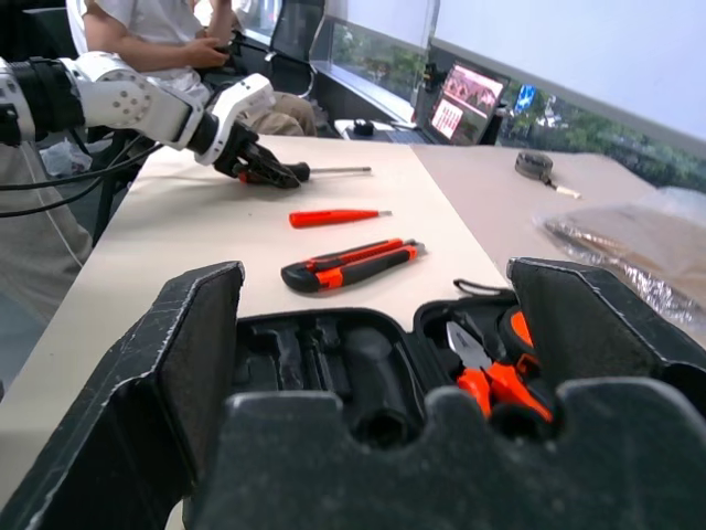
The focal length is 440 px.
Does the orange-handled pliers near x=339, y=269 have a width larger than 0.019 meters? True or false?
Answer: True.
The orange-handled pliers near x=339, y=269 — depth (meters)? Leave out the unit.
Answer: 0.397
